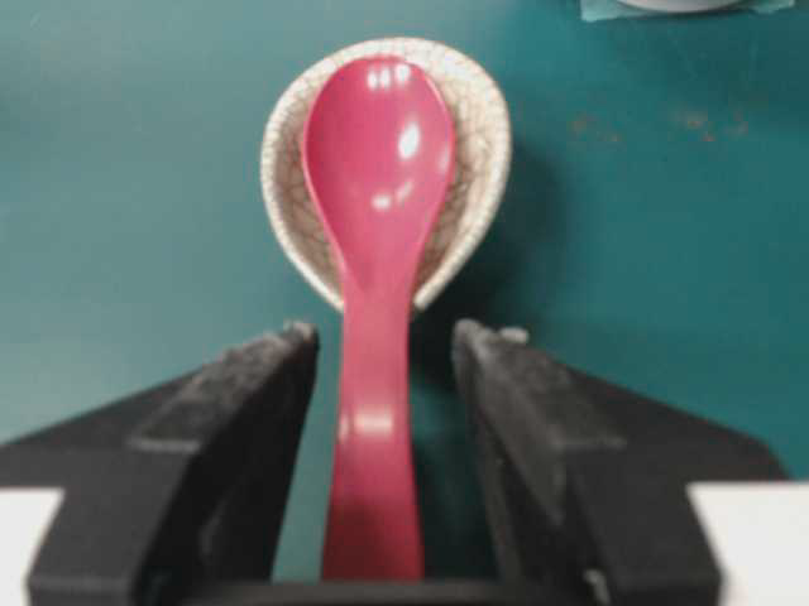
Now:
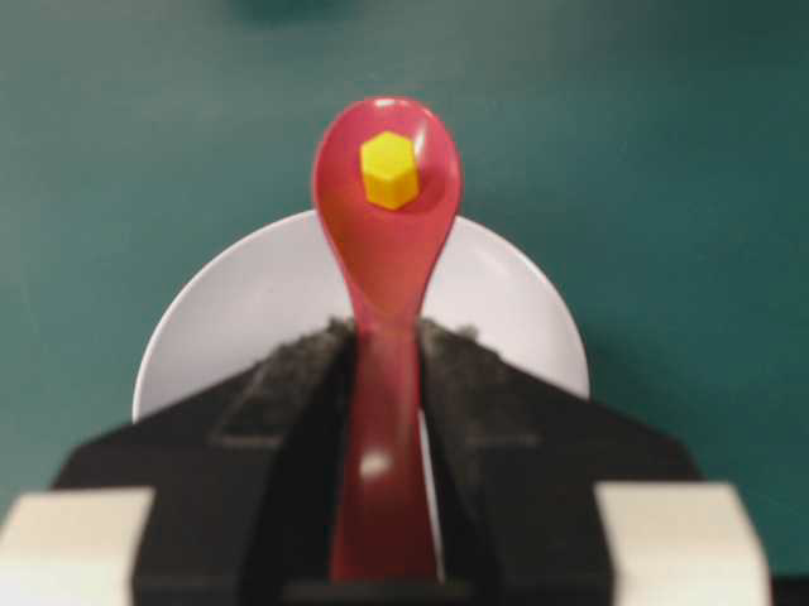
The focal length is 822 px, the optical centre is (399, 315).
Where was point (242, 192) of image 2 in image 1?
out of view
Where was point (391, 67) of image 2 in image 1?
out of view
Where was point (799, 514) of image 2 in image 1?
out of view
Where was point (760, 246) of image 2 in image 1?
out of view
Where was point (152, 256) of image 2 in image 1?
out of view
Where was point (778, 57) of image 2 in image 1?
out of view
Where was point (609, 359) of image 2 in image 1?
out of view
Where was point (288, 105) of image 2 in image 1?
out of view
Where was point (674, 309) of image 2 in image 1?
out of view
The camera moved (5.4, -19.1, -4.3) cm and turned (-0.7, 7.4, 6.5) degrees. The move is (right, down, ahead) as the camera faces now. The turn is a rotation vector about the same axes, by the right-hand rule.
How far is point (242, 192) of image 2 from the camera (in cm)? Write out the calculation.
Match in image 1: out of view, so can't triangulate
Depth by eye ≈ 40.8 cm
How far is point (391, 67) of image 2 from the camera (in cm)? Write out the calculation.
Match in image 1: out of view, so can't triangulate
Depth by eye ≈ 45.2 cm
